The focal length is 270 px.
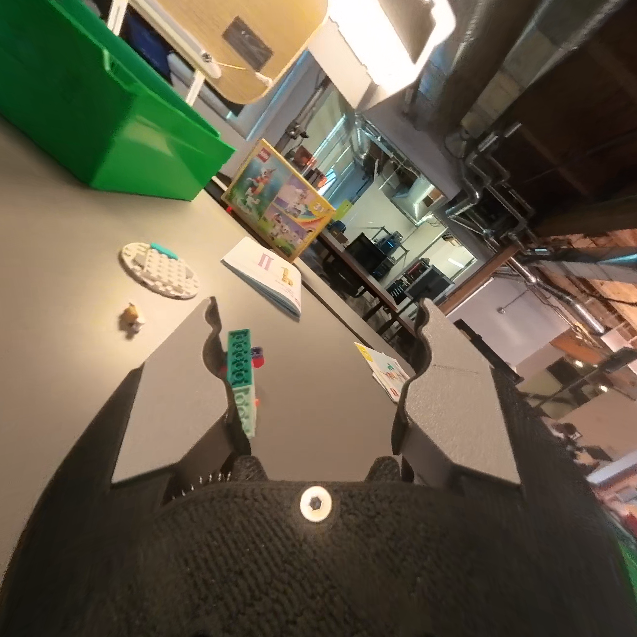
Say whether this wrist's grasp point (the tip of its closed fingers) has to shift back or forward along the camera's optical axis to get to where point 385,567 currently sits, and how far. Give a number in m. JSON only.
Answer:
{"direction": "back", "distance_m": 0.111}

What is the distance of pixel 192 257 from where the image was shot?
288 mm

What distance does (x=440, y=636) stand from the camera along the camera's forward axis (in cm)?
3.7

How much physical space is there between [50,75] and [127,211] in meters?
0.103

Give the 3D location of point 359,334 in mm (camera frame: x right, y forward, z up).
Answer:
(87, 565, -33)

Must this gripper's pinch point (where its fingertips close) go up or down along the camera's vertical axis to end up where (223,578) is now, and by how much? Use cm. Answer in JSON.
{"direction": "down", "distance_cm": 5.4}

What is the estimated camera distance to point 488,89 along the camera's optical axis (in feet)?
8.988

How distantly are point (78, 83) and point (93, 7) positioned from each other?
3.521m

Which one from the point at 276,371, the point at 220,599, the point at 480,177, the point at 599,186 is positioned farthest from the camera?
the point at 480,177

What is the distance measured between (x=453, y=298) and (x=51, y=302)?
546.5cm

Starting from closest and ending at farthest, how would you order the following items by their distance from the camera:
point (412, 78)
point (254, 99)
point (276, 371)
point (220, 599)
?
point (220, 599), point (276, 371), point (254, 99), point (412, 78)

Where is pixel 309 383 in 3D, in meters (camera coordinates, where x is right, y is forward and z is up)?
(-0.010, 0.271, -0.066)

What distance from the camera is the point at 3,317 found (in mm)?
122

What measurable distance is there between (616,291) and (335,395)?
21.094 ft

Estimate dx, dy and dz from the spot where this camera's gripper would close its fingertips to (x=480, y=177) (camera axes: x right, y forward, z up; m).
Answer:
(2.597, 4.138, 2.248)

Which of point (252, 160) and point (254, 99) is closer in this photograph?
point (254, 99)

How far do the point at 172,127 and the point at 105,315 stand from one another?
0.681ft

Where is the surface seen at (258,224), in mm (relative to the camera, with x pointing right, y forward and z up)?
(-124, 549, 194)

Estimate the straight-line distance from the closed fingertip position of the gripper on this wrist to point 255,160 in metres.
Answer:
0.481

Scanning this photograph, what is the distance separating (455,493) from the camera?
0.195 feet

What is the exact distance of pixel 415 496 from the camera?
0.167ft

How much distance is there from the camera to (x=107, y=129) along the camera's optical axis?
0.220m

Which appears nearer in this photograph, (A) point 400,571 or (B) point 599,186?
(A) point 400,571

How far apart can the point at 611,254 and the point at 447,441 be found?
15.045ft

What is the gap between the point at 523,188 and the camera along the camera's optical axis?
4162 millimetres

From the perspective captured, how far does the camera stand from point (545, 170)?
11.943 feet
